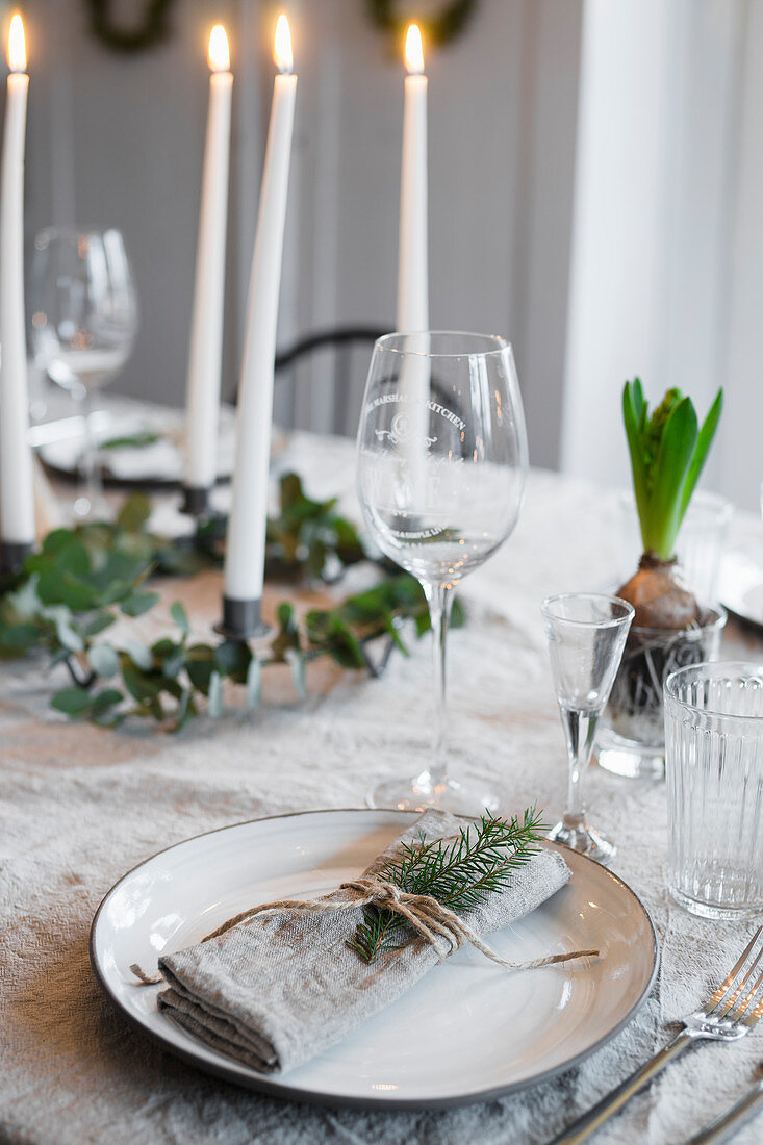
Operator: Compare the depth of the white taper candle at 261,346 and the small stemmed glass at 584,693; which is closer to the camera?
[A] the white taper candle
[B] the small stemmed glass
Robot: B
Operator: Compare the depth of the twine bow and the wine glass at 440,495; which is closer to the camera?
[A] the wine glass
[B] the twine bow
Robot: B
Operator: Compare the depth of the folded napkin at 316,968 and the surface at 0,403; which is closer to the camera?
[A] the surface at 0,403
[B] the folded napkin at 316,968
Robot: B
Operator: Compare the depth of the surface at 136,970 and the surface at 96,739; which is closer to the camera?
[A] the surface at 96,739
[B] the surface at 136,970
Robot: B
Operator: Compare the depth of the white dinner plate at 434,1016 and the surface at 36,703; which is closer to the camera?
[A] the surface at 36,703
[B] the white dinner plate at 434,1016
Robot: B
